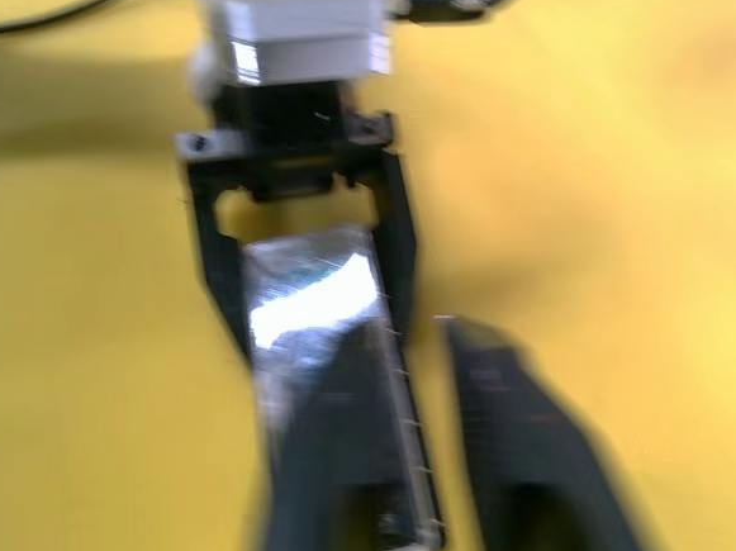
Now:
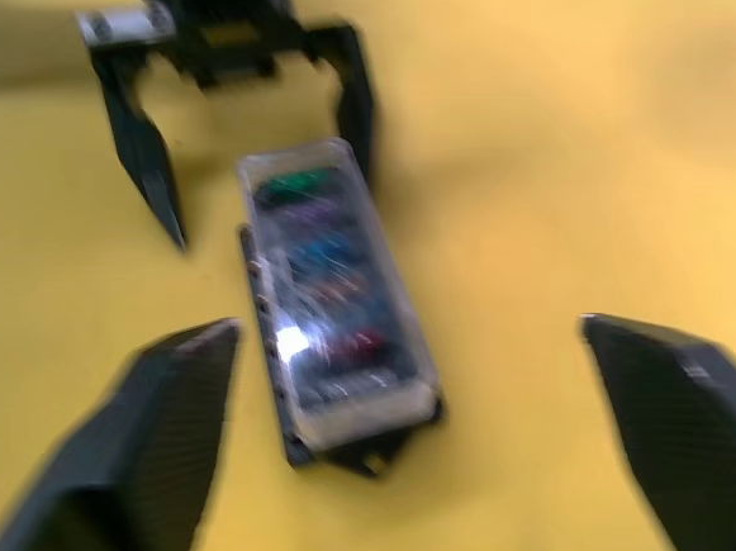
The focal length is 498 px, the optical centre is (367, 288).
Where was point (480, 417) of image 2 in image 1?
hidden
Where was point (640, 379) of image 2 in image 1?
on the gripper
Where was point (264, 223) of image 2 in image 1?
moved
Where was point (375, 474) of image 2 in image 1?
out of view
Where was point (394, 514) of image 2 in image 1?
out of view
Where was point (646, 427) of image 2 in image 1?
on the gripper
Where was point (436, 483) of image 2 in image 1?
out of view
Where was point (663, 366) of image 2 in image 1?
on the gripper
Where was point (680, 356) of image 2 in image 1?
on the gripper
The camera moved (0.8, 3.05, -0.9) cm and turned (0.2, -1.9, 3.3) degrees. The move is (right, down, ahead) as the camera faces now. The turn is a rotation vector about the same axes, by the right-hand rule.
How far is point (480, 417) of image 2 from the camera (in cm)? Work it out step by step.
Same point in image 1: hidden, so can't triangulate
Estimated depth ≈ 15.5 cm
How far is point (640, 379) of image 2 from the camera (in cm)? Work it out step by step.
Same point in image 1: it moves with the camera, so can't triangulate
Estimated depth ≈ 8.1 cm
